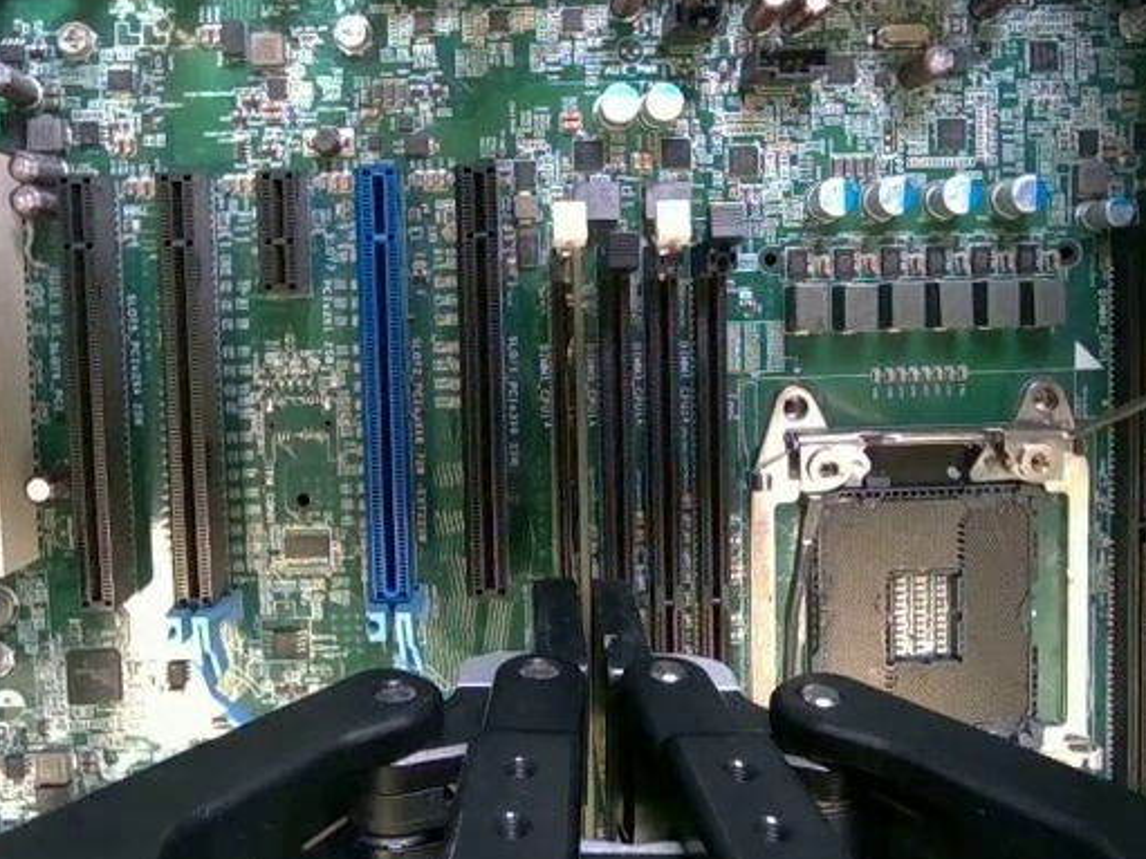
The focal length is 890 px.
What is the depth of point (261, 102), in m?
0.190
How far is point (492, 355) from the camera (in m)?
0.189
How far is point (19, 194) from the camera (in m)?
0.178
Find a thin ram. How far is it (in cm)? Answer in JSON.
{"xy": [581, 490], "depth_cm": 18.5}
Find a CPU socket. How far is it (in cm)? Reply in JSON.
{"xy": [920, 602], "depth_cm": 19.6}
